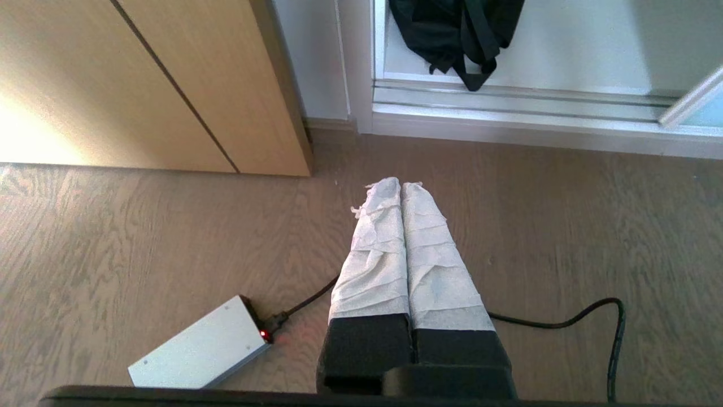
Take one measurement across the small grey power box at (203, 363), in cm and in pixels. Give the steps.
Actual size: about 10.6 cm
Edge pixels: (182, 331), (217, 383)
Apparent size = sqrt((217 - 182)^2 + (383 - 331)^2) = 63 px
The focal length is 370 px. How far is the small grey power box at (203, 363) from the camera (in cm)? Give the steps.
Distance = focal length * actual size / apparent size = 370 * 10.6 / 63 = 62.3 cm
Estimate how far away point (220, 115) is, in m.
0.588
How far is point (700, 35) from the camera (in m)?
0.811
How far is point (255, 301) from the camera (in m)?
0.692
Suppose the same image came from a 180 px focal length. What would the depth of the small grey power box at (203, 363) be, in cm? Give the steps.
Distance = focal length * actual size / apparent size = 180 * 10.6 / 63 = 30.3 cm
